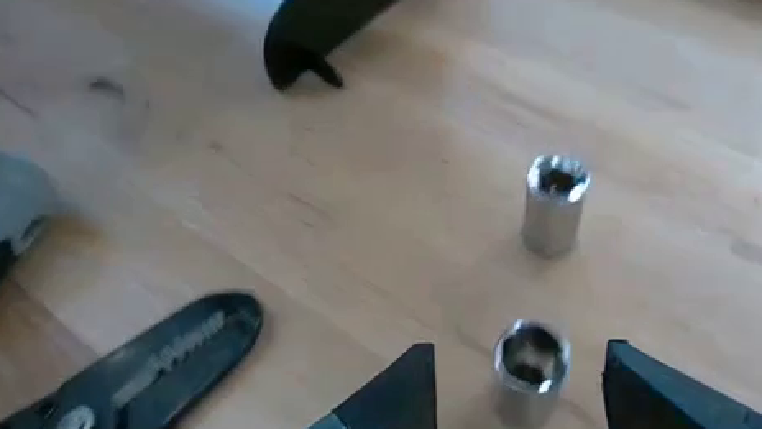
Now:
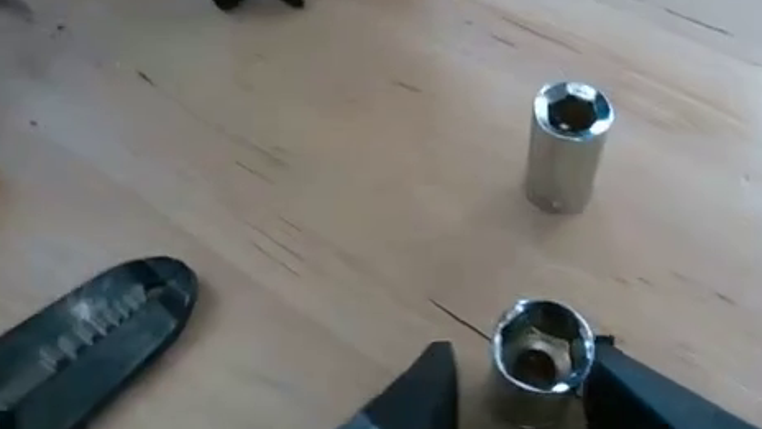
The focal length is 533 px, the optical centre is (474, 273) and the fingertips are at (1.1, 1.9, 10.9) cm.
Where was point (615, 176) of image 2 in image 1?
[596, 226]
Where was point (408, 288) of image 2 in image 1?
[430, 315]
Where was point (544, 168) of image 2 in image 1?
[537, 223]
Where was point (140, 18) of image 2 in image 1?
[211, 98]
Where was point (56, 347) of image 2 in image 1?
[157, 360]
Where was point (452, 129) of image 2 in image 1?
[464, 190]
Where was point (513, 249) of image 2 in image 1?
[514, 285]
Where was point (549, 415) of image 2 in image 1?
[538, 416]
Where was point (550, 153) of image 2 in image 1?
[542, 212]
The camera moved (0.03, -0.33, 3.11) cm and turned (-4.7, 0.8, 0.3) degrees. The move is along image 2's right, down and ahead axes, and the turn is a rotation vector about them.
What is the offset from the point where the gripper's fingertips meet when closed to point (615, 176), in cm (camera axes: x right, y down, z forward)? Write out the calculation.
Match in image 1: (596, 226)
Lens distortion: small
With the camera's turn undone = (596, 226) rotated by (4.7, -0.8, -0.3) degrees = (589, 181)
Shift in x = 589 - 615 = -26 px
Pixels from centre = 589 - 474 = 115 px
Depth = (focal length * move right - pixels from centre * move ahead) / shift = (533 * 0.03 - 115 * 3.11) / (-26) = (15.99 - 357.65) / (-26) = -341.66 / (-26) = 13.1 cm
Right of the camera = (x - centre x) * depth / focal length = (615 - 474) * 13.1 / 533 = 3.5 cm
Down from the camera = (y - centre y) * depth / focal length = (176 - 273) * 13.1 / 533 = -2.4 cm
From the fingertips = (right, down, depth) - fingertips = (3.5, -2.4, 13.1) - (1.1, 1.9, 10.9) = (2.4, -4.3, 2.2) cm
Between the fingers? no
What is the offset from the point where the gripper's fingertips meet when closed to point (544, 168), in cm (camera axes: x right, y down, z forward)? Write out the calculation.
Match in image 1: (537, 223)
Lens distortion: small
With the camera's turn undone = (537, 223) rotated by (4.7, -0.8, -0.3) degrees = (530, 178)
Shift in x = 530 - 544 = -14 px
Pixels from centre = 530 - 474 = 56 px
Depth = (focal length * move right - pixels from centre * move ahead) / shift = (533 * 0.03 - 56 * 3.11) / (-14) = (15.99 - 174.16) / (-14) = -158.17 / (-14) = 11.3 cm
Right of the camera = (x - centre x) * depth / focal length = (544 - 474) * 11.3 / 533 = 1.5 cm
Down from the camera = (y - centre y) * depth / focal length = (168 - 273) * 11.3 / 533 = -2.2 cm
From the fingertips = (right, down, depth) - fingertips = (1.5, -2.2, 11.3) - (1.1, 1.9, 10.9) = (0.4, -4.1, 0.4) cm
Between the fingers? no
